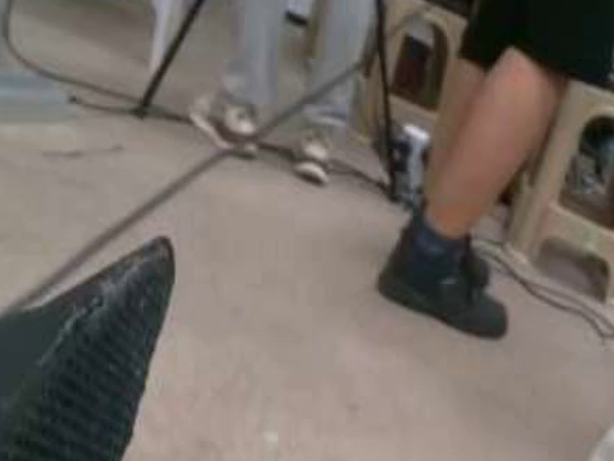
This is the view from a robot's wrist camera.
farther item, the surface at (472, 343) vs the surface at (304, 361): the surface at (472, 343)
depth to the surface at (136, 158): 1.40 m
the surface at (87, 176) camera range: 1.25 m
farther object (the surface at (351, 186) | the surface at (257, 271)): the surface at (351, 186)
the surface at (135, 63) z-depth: 1.99 m
